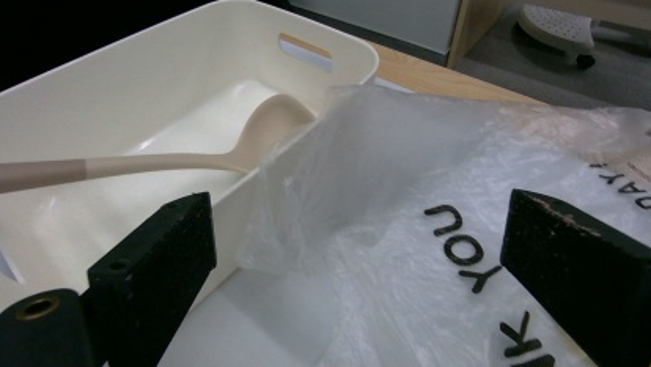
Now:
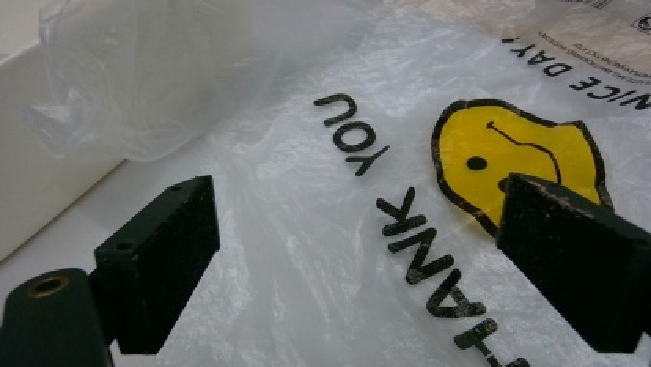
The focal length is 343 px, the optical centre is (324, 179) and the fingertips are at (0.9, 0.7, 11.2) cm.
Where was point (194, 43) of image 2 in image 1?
[340, 163]
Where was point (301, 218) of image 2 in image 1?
[426, 328]
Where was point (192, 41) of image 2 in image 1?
[340, 162]
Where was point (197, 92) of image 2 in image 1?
[332, 201]
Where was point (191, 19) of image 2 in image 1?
[344, 147]
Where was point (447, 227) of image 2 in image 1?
[563, 357]
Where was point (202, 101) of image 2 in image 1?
[334, 208]
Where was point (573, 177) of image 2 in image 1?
out of view
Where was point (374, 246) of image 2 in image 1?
[497, 366]
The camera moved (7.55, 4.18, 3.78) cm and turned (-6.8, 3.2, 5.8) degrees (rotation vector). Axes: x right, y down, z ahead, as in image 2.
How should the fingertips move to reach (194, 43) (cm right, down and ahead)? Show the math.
Same point in image 1: (340, 163)
Lens distortion: small
Corrected for the turn = (340, 163) rotated by (6.8, -3.2, -5.8) degrees = (317, 121)
Shift in x = 317 - 194 = 123 px
Pixels from centre = 317 - 324 = -7 px
Depth = (focal length · move right - pixels from centre · move ahead) / shift = (343 · 7.55 - (-7) · 3.78) / 123 = (2589.65 - (-26.46)) / 123 = 2616.11 / 123 = 21.3 cm
Right of the camera = (x - centre x) · depth / focal length = (194 - 324) · 21.3 / 343 = -8.1 cm
Down from the camera = (y - centre y) · depth / focal length = (43 - 179) · 21.3 / 343 = -8.4 cm
From the fingertips = (right, down, depth) - fingertips = (-8.1, -8.4, 21.3) - (0.9, 0.7, 11.2) = (-9.0, -9.1, 10.1) cm
Would closing now pinch that exact spot? no
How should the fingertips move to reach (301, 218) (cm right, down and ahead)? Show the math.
Same point in image 1: (426, 328)
Lens distortion: small
Corrected for the turn = (426, 328) rotated by (6.8, -3.2, -5.8) degrees = (413, 271)
Shift in x = 413 - 301 = 112 px
Pixels from centre = 413 - 324 = 89 px
Depth = (focal length · move right - pixels from centre · move ahead) / shift = (343 · 7.55 - 89 · 3.78) / 112 = (2589.65 - 336.42) / 112 = 2253.23 / 112 = 20.1 cm
Right of the camera = (x - centre x) · depth / focal length = (301 - 324) · 20.1 / 343 = -1.3 cm
Down from the camera = (y - centre y) · depth / focal length = (218 - 179) · 20.1 / 343 = 2.3 cm
From the fingertips = (right, down, depth) - fingertips = (-1.3, 2.3, 20.1) - (0.9, 0.7, 11.2) = (-2.2, 1.6, 8.9) cm
Would closing now pinch that exact spot? no
